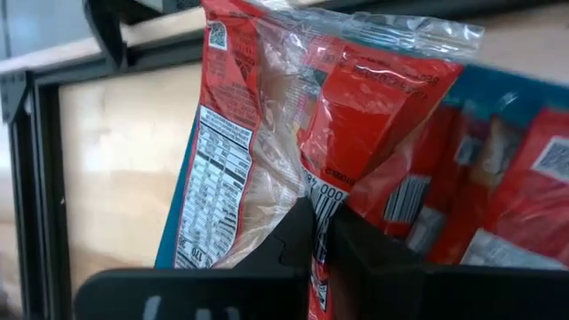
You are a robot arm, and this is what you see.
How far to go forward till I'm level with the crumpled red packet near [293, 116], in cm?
Approximately 1.6cm.

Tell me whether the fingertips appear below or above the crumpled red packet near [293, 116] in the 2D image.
Below.

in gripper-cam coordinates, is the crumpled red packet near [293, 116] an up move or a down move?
Up.

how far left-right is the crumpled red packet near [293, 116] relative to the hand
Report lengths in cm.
0.7cm left.

